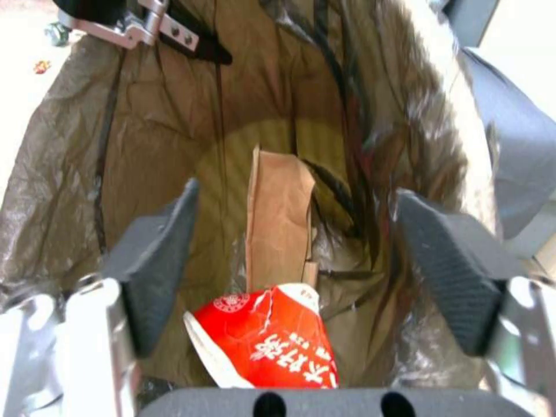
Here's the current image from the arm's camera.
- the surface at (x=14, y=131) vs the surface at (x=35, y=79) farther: the surface at (x=35, y=79)
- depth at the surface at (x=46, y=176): 18.6 cm
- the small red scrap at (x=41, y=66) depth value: 101.9 cm
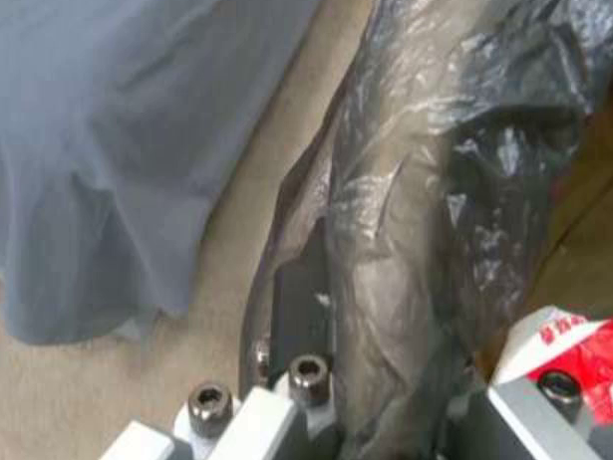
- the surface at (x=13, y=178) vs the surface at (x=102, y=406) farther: the surface at (x=102, y=406)
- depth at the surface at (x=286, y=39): 65.3 cm
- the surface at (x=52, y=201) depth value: 35.3 cm
